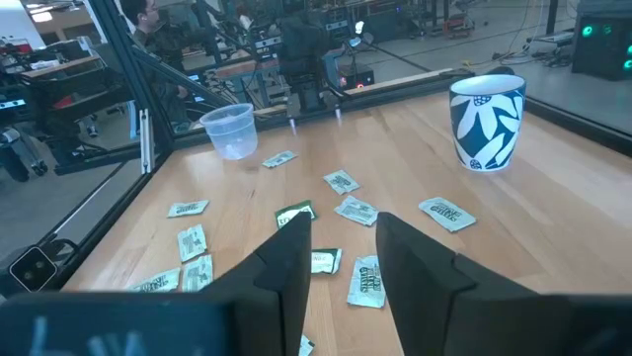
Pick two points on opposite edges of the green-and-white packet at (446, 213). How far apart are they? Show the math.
Actual span ≈ 5.6 cm
Opposite edges: (426, 200), (465, 226)
Span in pixels = √((465 − 426)² + (226 − 200)²) = 47 px
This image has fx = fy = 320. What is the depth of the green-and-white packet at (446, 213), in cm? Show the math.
Depth = focal length × actual span ÷ span in pixels = 320 × 5.6 ÷ 47 = 38.1 cm
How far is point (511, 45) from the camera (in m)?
3.82
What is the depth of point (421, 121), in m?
0.61
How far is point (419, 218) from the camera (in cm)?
36.7
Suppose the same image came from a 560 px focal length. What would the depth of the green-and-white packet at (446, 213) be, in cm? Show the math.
Depth = focal length × actual span ÷ span in pixels = 560 × 5.6 ÷ 47 = 66.7 cm
